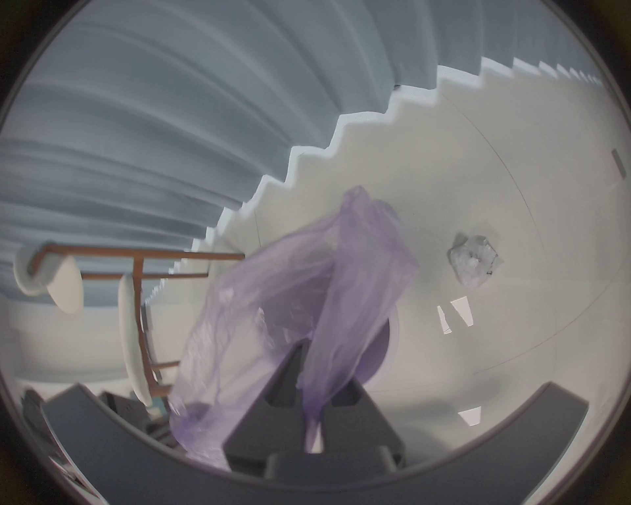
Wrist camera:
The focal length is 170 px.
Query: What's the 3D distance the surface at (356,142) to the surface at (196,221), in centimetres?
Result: About 71.8 centimetres.
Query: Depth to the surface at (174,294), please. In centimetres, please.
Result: About 109.1 centimetres.
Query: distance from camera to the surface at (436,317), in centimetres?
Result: About 31.9 centimetres.
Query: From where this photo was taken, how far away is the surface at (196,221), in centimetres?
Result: About 66.3 centimetres.
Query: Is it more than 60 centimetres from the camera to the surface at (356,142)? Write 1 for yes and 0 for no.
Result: 0
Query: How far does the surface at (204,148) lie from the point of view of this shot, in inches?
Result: About 16.1 inches.
